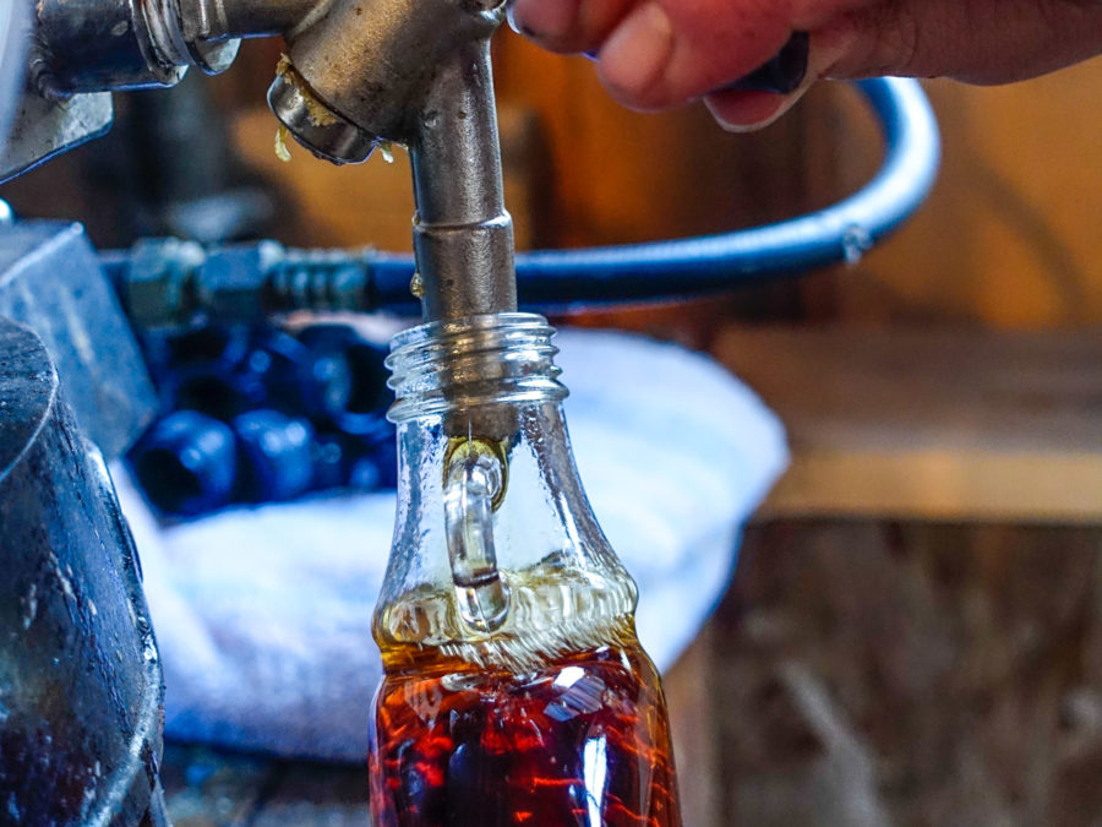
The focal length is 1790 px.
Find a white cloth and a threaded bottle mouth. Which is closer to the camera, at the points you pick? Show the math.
White cloth: at (329, 551), depth ≈ 46.8 cm
Threaded bottle mouth: at (473, 365), depth ≈ 27.2 cm
Compare the depths: 27.2 < 46.8
Closer: threaded bottle mouth
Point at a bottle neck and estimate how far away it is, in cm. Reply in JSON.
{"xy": [492, 507], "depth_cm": 28.8}
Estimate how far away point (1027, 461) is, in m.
0.646
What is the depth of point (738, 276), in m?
0.510
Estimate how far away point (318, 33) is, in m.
0.260
